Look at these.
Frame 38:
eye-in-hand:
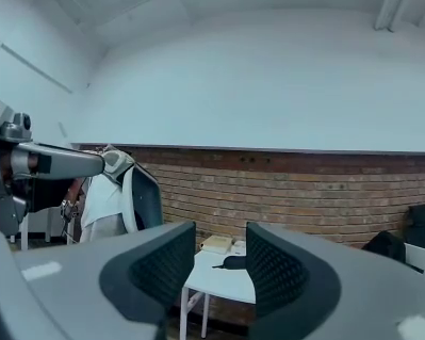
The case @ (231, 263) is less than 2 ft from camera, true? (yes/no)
No

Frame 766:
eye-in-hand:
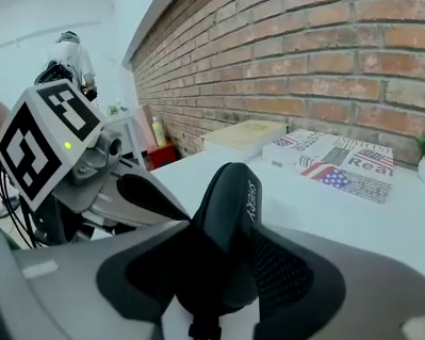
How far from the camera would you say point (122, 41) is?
4.5 ft

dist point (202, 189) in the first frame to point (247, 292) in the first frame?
2.7 ft

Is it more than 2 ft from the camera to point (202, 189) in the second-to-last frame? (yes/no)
Yes

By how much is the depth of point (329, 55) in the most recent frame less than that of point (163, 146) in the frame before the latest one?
3.5 ft

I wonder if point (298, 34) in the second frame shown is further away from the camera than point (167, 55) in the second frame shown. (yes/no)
No

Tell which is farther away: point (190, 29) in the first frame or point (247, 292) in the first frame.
Point (190, 29) in the first frame

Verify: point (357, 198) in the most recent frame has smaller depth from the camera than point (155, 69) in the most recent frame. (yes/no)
Yes

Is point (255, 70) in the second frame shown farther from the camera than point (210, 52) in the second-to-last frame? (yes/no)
No

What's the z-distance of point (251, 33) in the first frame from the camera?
4.0 ft

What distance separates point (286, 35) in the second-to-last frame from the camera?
3.6 ft

